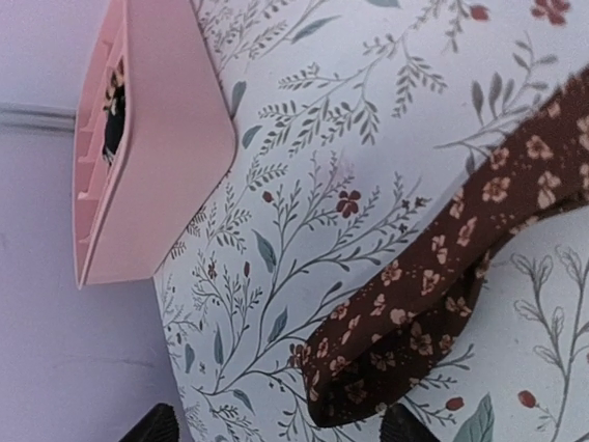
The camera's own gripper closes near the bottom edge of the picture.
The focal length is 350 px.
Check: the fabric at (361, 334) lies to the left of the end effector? No
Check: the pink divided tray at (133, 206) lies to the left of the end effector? Yes
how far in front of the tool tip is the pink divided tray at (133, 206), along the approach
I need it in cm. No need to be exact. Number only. 16
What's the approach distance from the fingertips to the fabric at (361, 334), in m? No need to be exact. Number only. 0.04
